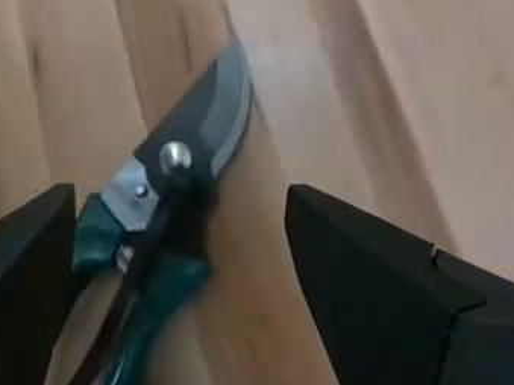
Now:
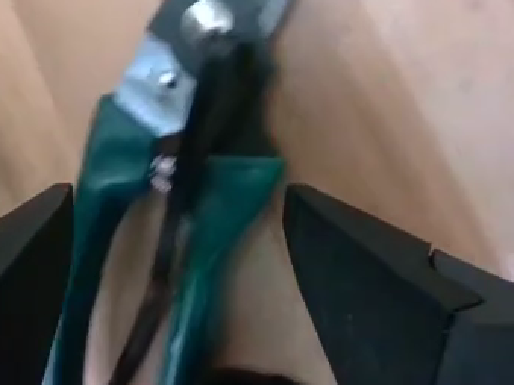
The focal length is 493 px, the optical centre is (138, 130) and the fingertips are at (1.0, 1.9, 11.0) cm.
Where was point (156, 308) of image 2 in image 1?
[97, 364]
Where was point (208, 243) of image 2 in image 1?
[149, 311]
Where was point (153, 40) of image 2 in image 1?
[136, 161]
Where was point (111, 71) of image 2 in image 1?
[101, 176]
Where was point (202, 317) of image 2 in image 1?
[130, 375]
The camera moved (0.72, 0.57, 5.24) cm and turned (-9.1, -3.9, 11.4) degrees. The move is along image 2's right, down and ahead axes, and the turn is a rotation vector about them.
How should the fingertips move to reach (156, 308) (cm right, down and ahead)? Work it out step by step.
In image 1: (97, 364)
Lens distortion: small
Corrected for the turn = (97, 364) rotated by (9.1, 3.9, -11.4) degrees = (169, 274)
Parallax in y = 274 − 308 = -34 px
Pixels from centre = 274 − 130 = 144 px
Depth = (focal length × move down − pixels from centre × move ahead) / parallax = (493 × 0.57 − 144 × 5.24) / (-34) = (281.01 − 754.56) / (-34) = -473.55 / (-34) = 13.9 cm
Right of the camera = (x − centre x) × depth / focal length = (156 − 138) × 13.9 / 493 = 0.5 cm
Down from the camera = (y − centre y) × depth / focal length = (308 − 130) × 13.9 / 493 = 5.0 cm
Offset = (right, down, depth) − fingertips = (0.5, 5.0, 13.9) − (1.0, 1.9, 11.0) = (-0.5, 3.1, 2.9) cm
Between the fingers? no
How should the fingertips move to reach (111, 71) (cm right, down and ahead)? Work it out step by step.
In image 1: (101, 176)
Lens distortion: small
Corrected for the turn = (101, 176) rotated by (9.1, 3.9, -11.4) degrees = (137, 101)
Parallax in y = 101 − 71 = 30 px
Pixels from centre = 101 − 130 = -29 px
Depth = (focal length × move down − pixels from centre × move ahead) / parallax = (493 × 0.57 − (-29) × 5.24) / 30 = (281.01 − (-151.96)) / 30 = 432.97 / 30 = 14.4 cm
Right of the camera = (x − centre x) × depth / focal length = (111 − 138) × 14.4 / 493 = -0.8 cm
Down from the camera = (y − centre y) × depth / focal length = (71 − 130) × 14.4 / 493 = -1.7 cm
Offset = (right, down, depth) − fingertips = (-0.8, -1.7, 14.4) − (1.0, 1.9, 11.0) = (-1.8, -3.6, 3.4) cm
Between the fingers? no
